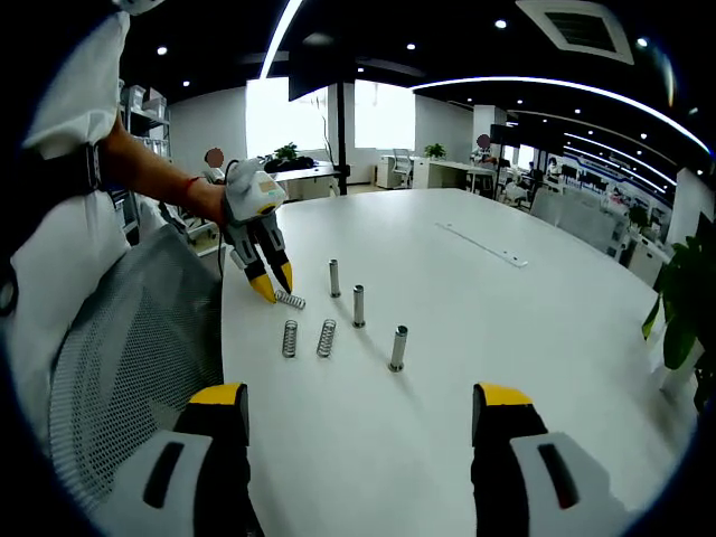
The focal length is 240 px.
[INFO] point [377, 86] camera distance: 400.2 centimeters
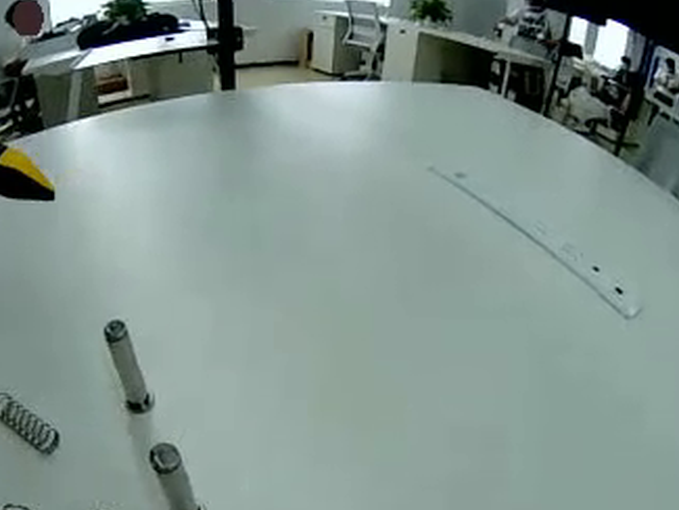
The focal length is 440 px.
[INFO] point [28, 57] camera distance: 193.1 centimeters
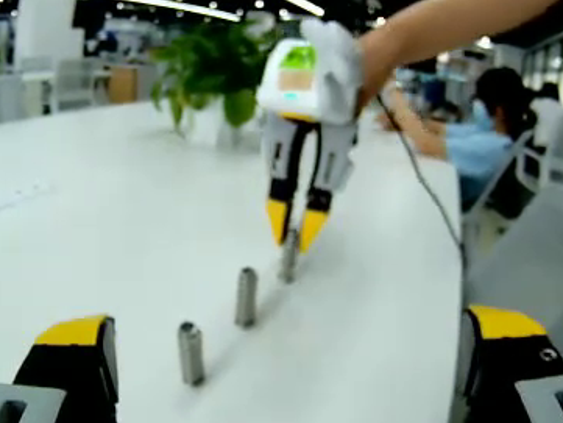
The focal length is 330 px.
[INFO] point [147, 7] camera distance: 491.8 centimeters
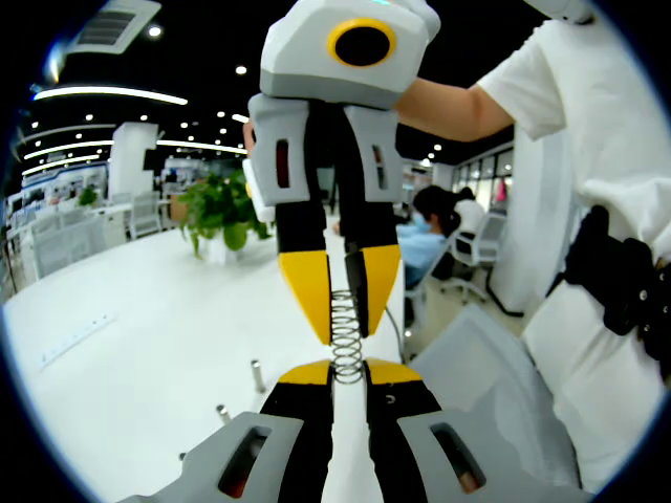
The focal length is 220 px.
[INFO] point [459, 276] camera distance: 234.7 centimeters
